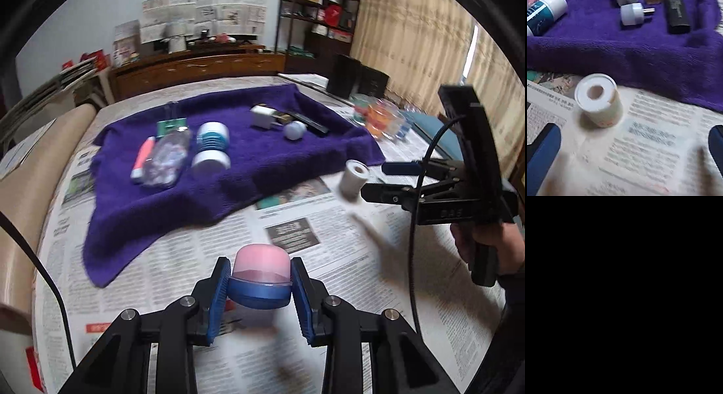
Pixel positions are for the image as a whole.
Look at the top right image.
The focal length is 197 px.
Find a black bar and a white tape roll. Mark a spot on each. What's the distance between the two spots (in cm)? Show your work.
Black bar: pixel (675, 11), depth ≈ 20.0 cm
White tape roll: pixel (598, 100), depth ≈ 12.6 cm
Offset in the image plane ≈ 10.7 cm
Depth offset = 20.0 − 12.6 = 7.4 cm
Total distance = √(offset in the image plane² + depth offset²) = √(10.7² + 7.4²) = 13.0 cm
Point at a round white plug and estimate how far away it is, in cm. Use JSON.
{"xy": [634, 13], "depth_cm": 19.4}
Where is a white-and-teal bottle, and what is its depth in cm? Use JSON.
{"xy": [539, 14], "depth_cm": 21.1}
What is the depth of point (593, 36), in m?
0.207
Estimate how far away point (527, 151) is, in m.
0.078
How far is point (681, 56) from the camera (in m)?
0.131
